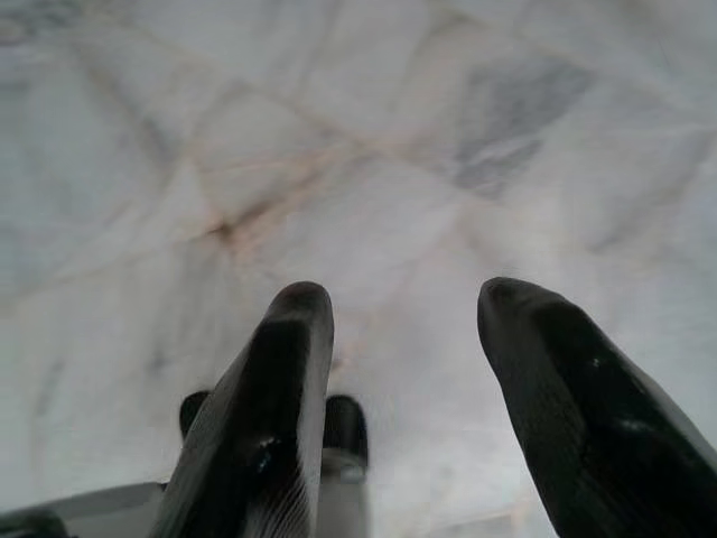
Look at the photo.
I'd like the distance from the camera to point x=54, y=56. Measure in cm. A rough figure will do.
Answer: 80 centimetres
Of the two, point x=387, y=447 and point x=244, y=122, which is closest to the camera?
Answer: point x=387, y=447
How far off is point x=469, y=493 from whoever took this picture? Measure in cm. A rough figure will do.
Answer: 57 centimetres
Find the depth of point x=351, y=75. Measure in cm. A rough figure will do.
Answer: 74 centimetres
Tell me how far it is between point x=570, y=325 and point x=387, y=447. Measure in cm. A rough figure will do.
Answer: 57 centimetres
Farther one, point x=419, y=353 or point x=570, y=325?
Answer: point x=419, y=353
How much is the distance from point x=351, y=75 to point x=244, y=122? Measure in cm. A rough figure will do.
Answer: 19 centimetres
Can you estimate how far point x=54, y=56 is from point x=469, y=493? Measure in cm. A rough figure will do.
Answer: 97 centimetres
